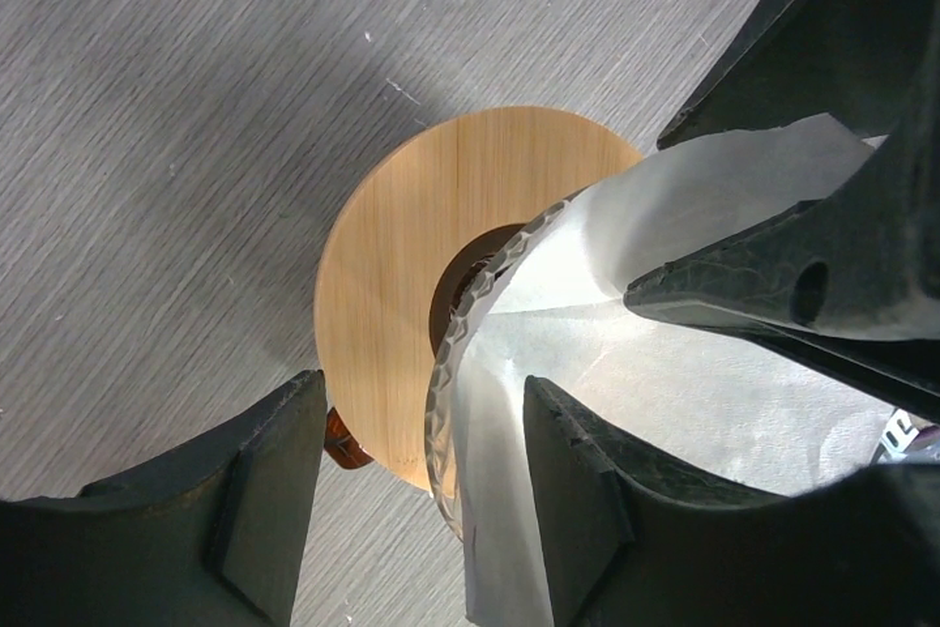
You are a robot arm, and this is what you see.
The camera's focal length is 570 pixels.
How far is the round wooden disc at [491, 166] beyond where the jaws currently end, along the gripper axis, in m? 0.049 meters.
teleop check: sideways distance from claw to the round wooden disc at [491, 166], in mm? Right: 19 millimeters.
